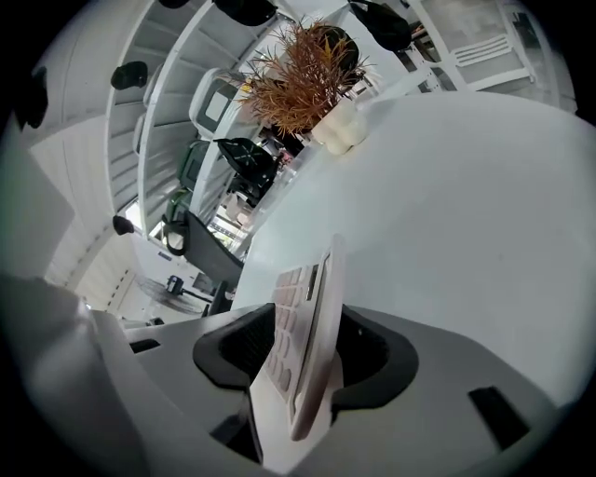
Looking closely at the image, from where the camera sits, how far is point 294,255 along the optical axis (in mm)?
223

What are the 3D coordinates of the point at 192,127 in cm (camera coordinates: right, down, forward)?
(-82.4, -83.3, 72.6)

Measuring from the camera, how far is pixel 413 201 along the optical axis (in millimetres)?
98

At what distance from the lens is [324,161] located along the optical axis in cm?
33.9

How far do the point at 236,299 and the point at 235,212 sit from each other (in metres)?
2.398

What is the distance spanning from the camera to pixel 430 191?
0.087m

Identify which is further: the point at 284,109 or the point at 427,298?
the point at 284,109

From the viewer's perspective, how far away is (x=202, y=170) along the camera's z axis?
543 mm

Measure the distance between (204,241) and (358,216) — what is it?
789 millimetres

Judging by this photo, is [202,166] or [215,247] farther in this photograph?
[215,247]

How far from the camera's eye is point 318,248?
0.179 m

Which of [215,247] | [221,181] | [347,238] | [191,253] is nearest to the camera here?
[347,238]

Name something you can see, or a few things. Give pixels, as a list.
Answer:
- calculator [303, 345]

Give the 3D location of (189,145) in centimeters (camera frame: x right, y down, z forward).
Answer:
(-62.6, -51.4, 57.2)

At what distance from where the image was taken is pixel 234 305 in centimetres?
36.1

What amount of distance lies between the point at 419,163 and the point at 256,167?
1.827ft

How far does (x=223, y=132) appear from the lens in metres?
0.442

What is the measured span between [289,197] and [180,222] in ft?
2.128
